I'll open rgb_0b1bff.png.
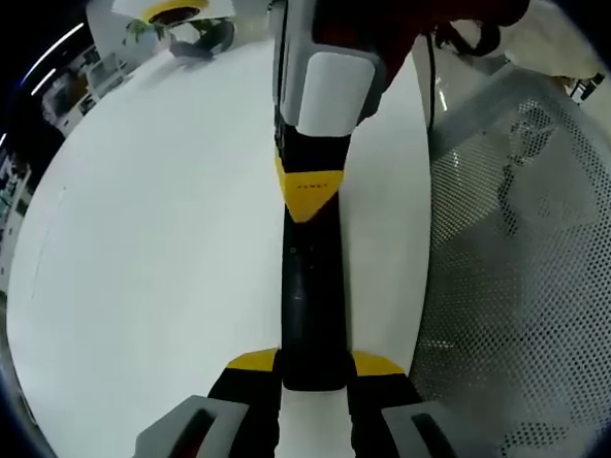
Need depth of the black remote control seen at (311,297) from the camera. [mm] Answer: 121
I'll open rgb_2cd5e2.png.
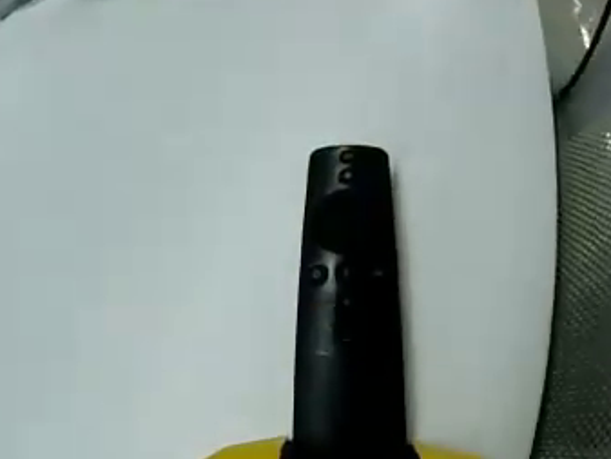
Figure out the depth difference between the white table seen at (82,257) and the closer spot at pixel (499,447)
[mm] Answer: 73
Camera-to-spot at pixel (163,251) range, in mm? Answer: 172
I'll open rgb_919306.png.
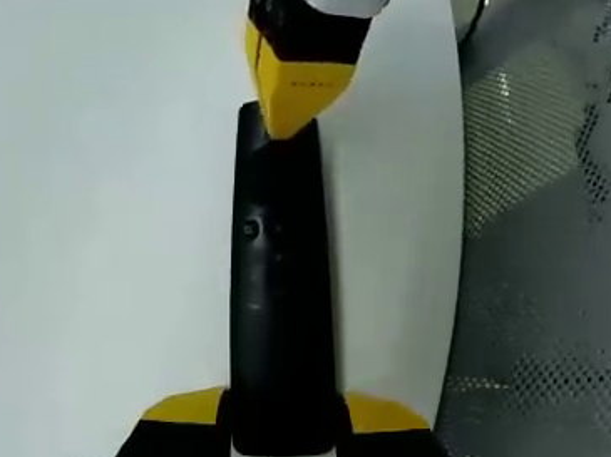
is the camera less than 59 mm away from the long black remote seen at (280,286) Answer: No
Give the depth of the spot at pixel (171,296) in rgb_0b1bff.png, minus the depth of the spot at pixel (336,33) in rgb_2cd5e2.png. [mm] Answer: -123
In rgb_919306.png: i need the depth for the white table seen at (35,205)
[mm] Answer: 145
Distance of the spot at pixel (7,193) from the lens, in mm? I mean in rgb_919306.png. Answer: 146
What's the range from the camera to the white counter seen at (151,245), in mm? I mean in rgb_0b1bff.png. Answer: 154
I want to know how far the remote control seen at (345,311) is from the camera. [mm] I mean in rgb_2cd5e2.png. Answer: 122
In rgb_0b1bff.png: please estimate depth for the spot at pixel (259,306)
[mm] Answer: 131
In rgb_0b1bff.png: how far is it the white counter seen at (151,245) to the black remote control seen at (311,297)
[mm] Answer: 143
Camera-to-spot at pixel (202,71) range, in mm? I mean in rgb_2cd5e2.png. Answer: 252
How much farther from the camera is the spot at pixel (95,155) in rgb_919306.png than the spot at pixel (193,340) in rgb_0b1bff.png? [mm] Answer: 36
